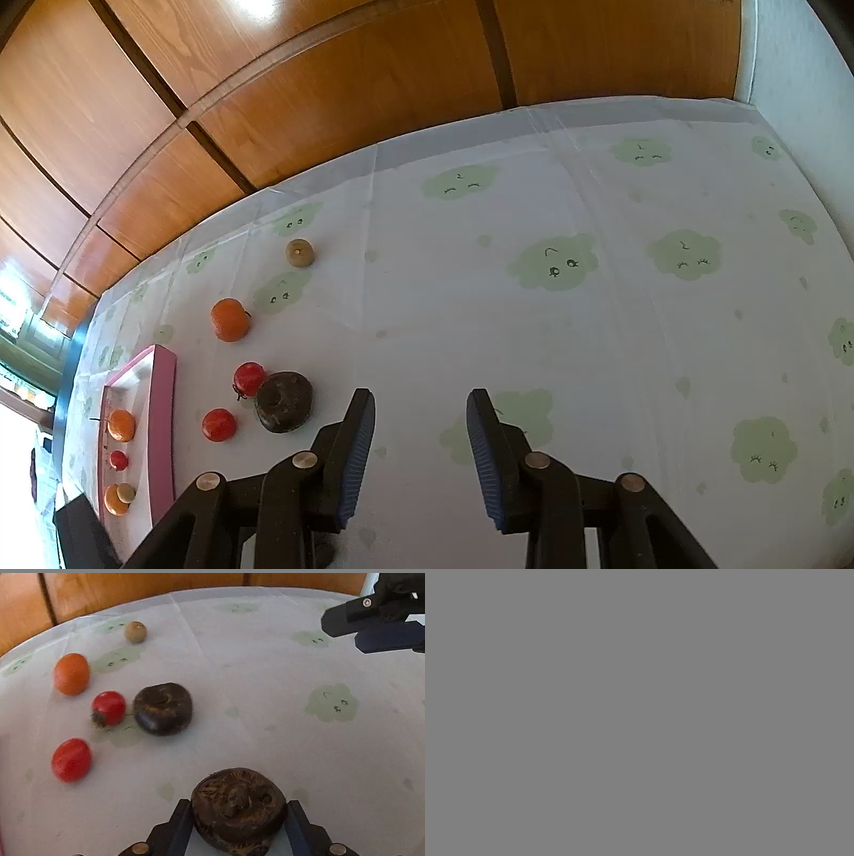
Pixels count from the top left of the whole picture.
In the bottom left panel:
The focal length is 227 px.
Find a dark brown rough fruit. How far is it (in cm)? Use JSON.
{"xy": [238, 812], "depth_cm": 10.0}
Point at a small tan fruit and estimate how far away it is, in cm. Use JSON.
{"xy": [136, 632], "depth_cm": 20.6}
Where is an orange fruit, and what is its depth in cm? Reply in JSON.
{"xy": [72, 673], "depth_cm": 14.9}
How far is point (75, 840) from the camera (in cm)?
10.1
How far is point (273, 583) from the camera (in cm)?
39.1
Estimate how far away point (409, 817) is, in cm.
12.7
